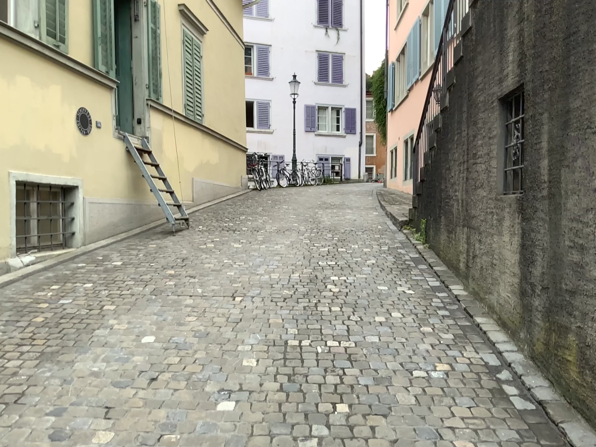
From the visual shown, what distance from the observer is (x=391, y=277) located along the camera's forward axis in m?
4.94

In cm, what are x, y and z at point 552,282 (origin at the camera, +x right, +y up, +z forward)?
(147, -33, 281)

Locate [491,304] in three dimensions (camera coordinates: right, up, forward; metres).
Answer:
(1.54, -0.63, 3.86)

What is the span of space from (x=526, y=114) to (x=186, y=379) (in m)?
2.67

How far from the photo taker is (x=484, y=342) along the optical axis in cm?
340

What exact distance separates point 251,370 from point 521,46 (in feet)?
8.91

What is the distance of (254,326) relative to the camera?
3.65 meters

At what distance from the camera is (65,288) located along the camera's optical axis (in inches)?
172

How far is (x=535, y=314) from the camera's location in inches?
120

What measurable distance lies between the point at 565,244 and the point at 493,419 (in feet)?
3.24

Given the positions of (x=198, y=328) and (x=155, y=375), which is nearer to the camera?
(x=155, y=375)

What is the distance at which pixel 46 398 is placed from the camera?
2588 millimetres

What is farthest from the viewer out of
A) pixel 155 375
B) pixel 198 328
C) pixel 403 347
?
pixel 198 328

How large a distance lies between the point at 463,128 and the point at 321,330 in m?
2.45

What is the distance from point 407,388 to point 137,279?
2901mm

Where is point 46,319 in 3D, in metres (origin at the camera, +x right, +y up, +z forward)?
(-1.84, -0.71, 3.69)

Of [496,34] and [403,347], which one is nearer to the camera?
[403,347]

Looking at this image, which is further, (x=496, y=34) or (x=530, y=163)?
(x=496, y=34)

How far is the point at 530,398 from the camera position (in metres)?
2.68

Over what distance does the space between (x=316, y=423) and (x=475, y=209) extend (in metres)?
2.57

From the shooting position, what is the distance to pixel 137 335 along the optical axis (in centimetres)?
342

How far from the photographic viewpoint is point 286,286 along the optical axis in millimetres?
4613

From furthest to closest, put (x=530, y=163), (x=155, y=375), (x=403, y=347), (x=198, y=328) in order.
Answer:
(x=198, y=328)
(x=403, y=347)
(x=530, y=163)
(x=155, y=375)
